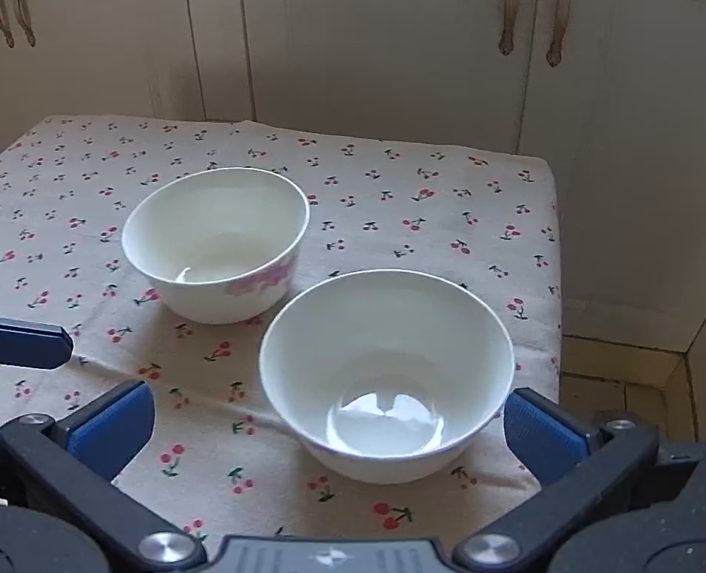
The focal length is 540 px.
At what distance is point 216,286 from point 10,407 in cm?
14.8

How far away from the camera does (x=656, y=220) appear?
693mm

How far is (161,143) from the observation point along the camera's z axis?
486 mm

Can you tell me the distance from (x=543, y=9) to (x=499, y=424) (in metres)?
0.51

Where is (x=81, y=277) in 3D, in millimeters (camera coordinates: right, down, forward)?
(-190, -5, 353)

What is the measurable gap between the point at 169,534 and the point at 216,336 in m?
0.26

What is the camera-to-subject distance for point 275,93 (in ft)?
2.41

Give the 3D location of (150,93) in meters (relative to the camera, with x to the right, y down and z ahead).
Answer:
(-0.316, -0.301, 0.785)

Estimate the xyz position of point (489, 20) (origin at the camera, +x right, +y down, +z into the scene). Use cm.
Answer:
(16.5, -31.4, 58.8)

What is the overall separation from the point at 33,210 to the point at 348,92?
1.440 ft

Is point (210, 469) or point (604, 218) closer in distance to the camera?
point (210, 469)

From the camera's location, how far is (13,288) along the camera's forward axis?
1.136ft

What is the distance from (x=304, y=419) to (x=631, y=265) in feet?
2.23

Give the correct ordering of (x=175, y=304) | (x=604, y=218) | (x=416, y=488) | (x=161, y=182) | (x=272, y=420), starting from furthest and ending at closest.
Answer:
(x=604, y=218), (x=161, y=182), (x=175, y=304), (x=272, y=420), (x=416, y=488)

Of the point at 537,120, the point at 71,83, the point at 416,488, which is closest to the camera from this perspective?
the point at 416,488

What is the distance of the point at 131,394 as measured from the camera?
0.12 meters

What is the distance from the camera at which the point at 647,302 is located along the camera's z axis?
2.601ft

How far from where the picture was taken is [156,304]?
1.089 feet

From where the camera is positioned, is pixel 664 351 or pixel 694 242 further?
pixel 664 351

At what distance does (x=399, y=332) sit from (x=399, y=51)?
0.49 m

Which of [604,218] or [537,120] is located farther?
[604,218]

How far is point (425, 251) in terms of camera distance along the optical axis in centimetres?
36.0

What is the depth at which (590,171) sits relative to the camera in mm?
676
